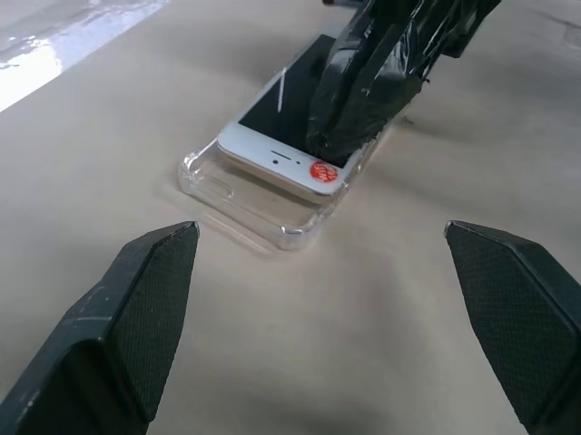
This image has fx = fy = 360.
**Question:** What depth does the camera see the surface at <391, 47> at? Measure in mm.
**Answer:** The surface at <391, 47> sits about 115mm away.

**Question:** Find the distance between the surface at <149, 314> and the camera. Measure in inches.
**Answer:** It's 2.7in away.

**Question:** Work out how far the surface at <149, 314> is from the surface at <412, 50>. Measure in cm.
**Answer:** It's about 11.3cm.

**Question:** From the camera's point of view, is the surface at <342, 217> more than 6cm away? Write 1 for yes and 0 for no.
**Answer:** 1

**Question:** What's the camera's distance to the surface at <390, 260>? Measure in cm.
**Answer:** I'd say 12.9cm.

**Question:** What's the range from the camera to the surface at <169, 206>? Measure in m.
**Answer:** 0.137m, roughly.

